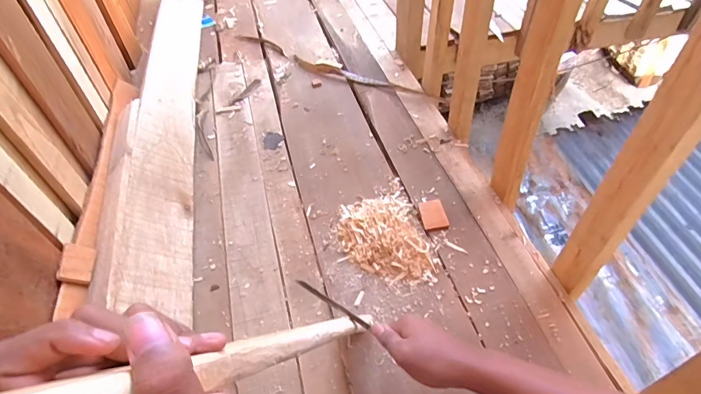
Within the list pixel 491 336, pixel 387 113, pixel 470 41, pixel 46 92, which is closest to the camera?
pixel 491 336

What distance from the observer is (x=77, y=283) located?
1.887 ft

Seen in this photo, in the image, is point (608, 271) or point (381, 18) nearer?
point (608, 271)

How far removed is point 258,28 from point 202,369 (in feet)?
4.148

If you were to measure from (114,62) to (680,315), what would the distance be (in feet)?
5.188

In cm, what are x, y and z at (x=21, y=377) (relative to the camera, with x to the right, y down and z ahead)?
(-13.5, 7.4, 16.9)

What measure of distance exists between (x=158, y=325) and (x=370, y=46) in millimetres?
1143

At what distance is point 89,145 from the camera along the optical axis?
0.768 meters

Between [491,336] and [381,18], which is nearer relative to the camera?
[491,336]

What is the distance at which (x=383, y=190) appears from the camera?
79.9cm

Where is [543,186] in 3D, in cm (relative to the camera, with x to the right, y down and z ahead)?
(61.2, -3.2, 128.6)

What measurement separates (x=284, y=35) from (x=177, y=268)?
0.846m

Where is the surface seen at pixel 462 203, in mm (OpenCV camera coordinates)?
(210, 13, 764)

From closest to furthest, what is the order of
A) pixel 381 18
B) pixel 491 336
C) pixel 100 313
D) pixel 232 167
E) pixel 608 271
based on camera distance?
pixel 100 313
pixel 491 336
pixel 232 167
pixel 608 271
pixel 381 18

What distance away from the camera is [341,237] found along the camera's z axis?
71.7 centimetres

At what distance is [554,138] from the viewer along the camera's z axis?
144.5cm

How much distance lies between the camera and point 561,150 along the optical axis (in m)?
1.402

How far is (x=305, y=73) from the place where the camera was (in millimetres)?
1095

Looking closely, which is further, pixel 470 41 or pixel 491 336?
pixel 470 41

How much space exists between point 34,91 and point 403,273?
636 mm

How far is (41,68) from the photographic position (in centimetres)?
66.6

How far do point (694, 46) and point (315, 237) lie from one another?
56.2cm

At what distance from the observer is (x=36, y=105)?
0.631 m
